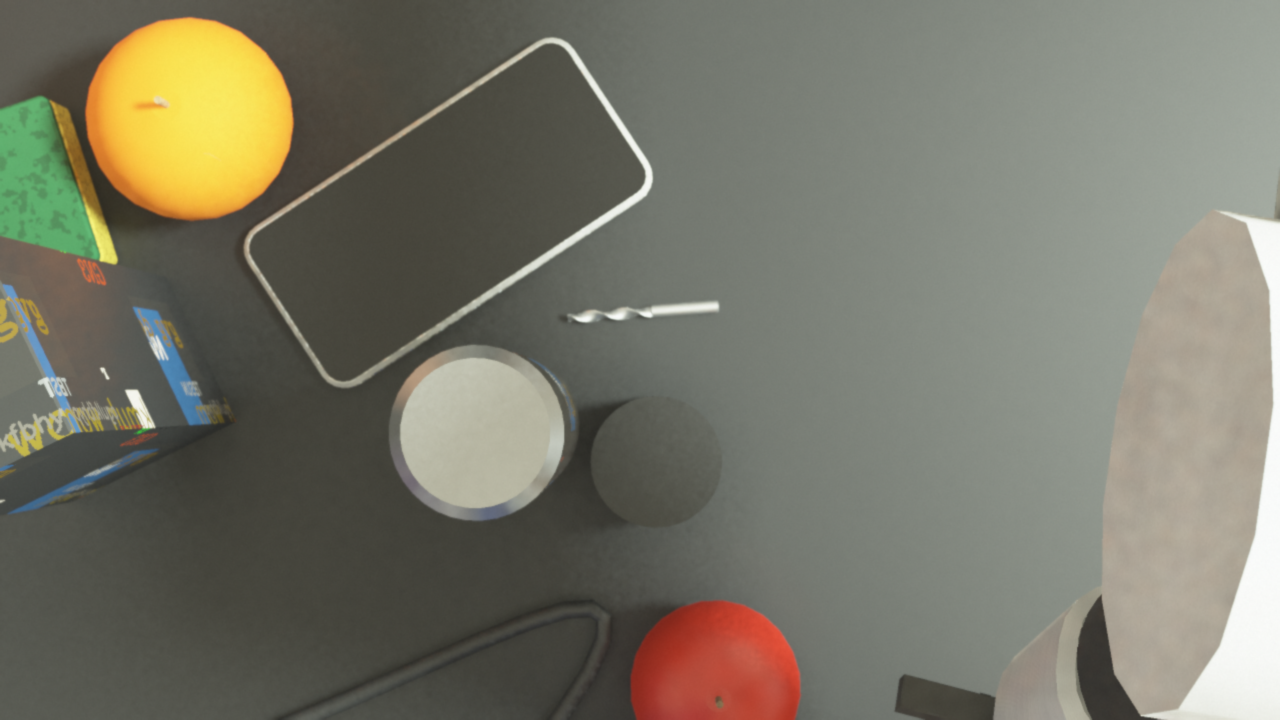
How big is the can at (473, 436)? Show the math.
True size ≈ 5.5 cm
Edge pixels: (415, 495), (544, 365)
Apparent size = √((544 − 415)² + (495 − 365)²) = 183 px
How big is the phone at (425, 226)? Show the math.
True size ≈ 14.5 cm
Edge pixels: (285, 319), (610, 106)
Apparent size = √((610 − 285)² + (319 − 106)²) = 389 px
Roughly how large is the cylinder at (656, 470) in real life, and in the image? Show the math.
True size ≈ 4.6 cm
Edge pixels: (656, 396), (656, 527)
Apparent size = 527 − 396 = 131 px
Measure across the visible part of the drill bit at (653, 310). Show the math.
True size ≈ 5.6 cm
Edge pixels: (568, 317), (718, 306)
Apparent size = √((718 − 568)² + (317 − 306)²) = 150 px
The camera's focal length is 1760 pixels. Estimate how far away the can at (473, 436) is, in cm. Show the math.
Depth = focal length × true size ÷ apparent size = 1760 × 5.5 ÷ 183 = 52.9 cm
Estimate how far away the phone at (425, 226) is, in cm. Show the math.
Depth = focal length × true size ÷ apparent size = 1760 × 14.5 ÷ 389 = 65.6 cm
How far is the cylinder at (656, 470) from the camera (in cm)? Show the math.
Depth = focal length × true size ÷ apparent size = 1760 × 4.6 ÷ 131 = 61.8 cm
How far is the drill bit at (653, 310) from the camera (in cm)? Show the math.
Depth = focal length × true size ÷ apparent size = 1760 × 5.6 ÷ 150 = 65.7 cm
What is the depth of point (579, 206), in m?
0.655
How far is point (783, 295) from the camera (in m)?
0.662
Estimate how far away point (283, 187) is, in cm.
66.3
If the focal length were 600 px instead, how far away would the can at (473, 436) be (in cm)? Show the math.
Depth = focal length × true size ÷ apparent size = 600 × 5.5 ÷ 183 = 18.0 cm
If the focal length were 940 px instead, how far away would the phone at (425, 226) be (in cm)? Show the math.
Depth = focal length × true size ÷ apparent size = 940 × 14.5 ÷ 389 = 35.0 cm
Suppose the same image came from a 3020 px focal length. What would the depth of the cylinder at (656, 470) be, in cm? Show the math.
Depth = focal length × true size ÷ apparent size = 3020 × 4.6 ÷ 131 = 106.0 cm
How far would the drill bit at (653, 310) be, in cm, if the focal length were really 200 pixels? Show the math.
Depth = focal length × true size ÷ apparent size = 200 × 5.6 ÷ 150 = 7.5 cm
